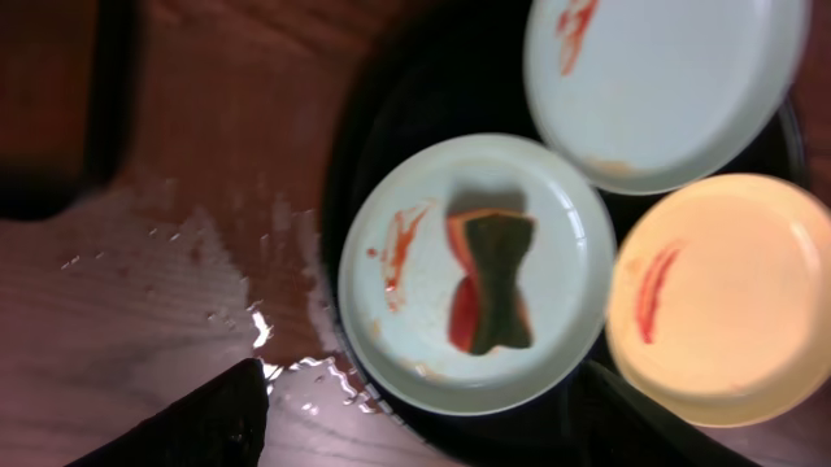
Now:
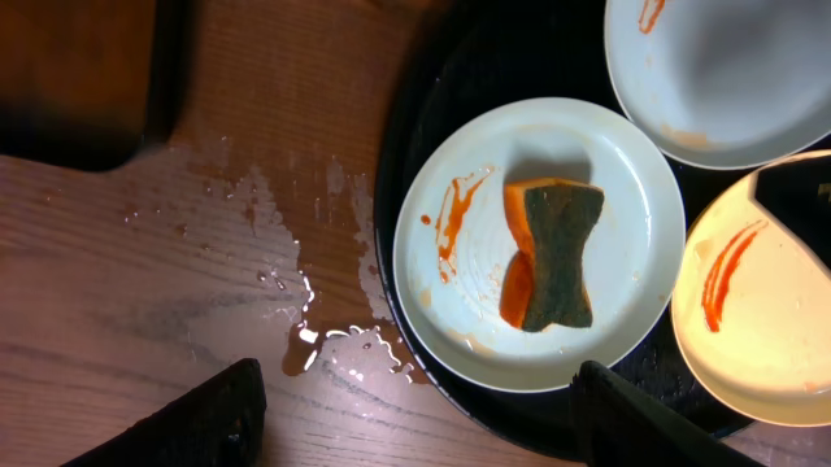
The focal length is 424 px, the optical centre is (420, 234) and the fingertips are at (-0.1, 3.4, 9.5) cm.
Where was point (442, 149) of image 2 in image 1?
[383, 185]
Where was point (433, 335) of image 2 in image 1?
[384, 364]
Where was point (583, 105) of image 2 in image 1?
[514, 141]
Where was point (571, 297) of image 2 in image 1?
[512, 320]
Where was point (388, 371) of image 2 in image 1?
[342, 403]
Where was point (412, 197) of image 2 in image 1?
[357, 232]
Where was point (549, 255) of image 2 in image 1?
[490, 282]
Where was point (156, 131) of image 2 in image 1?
[95, 178]
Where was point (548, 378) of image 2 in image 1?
[498, 399]
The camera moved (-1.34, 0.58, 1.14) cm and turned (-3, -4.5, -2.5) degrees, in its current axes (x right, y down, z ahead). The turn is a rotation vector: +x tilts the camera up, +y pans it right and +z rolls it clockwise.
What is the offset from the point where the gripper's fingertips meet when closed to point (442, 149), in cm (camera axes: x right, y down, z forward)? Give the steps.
In image 1: (383, 185)
Lens distortion: small
Without the rotation = (383, 185) rotated by (3, 4.5, 2.5) degrees = (419, 162)
Shift in x = 419 - 442 = -23 px
Pixels from centre = 419 - 420 = -1 px
Depth = (focal length * move right - pixels from centre * move ahead) / shift = (424 * (-1.34) - (-1) * 1.14) / (-23) = (-568.16 - (-1.14)) / (-23) = -567.02 / (-23) = 24.7 cm
Right of the camera = (x - centre x) * depth / focal length = (442 - 420) * 24.7 / 424 = 1.3 cm
Down from the camera = (y - centre y) * depth / focal length = (149 - 234) * 24.7 / 424 = -5.0 cm
From the fingertips = (right, down, depth) - fingertips = (1.3, -5.0, 24.7) - (-0.1, 3.4, 9.5) = (1.4, -8.4, 15.2) cm
If I closed now, would that point be between the fingertips? no
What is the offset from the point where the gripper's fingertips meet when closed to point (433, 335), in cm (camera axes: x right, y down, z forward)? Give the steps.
In image 1: (384, 364)
Lens distortion: small
Without the rotation = (384, 364) rotated by (3, 4.5, 2.5) degrees = (413, 339)
Shift in x = 413 - 433 = -20 px
Pixels from centre = 413 - 420 = -7 px
Depth = (focal length * move right - pixels from centre * move ahead) / shift = (424 * (-1.34) - (-7) * 1.14) / (-20) = (-568.16 - (-7.98)) / (-20) = -560.18 / (-20) = 28.0 cm
Right of the camera = (x - centre x) * depth / focal length = (433 - 420) * 28.0 / 424 = 0.9 cm
Down from the camera = (y - centre y) * depth / focal length = (335 - 234) * 28.0 / 424 = 6.7 cm
From the fingertips = (right, down, depth) - fingertips = (0.9, 6.7, 28.0) - (-0.1, 3.4, 9.5) = (1.0, 3.3, 18.5) cm
If I closed now, would that point be between the fingertips? no
